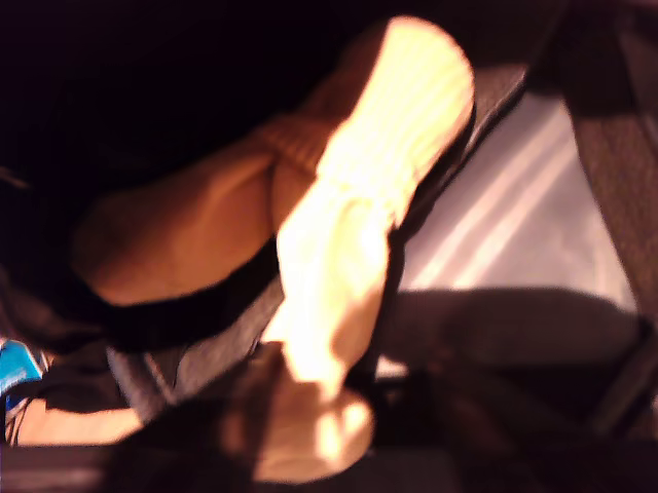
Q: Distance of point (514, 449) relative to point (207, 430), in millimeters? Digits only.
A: 55
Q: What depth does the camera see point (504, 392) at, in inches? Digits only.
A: 3.8
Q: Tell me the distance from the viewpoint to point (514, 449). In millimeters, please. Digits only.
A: 81
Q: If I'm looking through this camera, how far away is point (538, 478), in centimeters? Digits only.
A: 7.4
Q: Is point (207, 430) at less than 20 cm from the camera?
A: Yes
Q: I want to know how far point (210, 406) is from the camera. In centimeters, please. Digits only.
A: 9.4
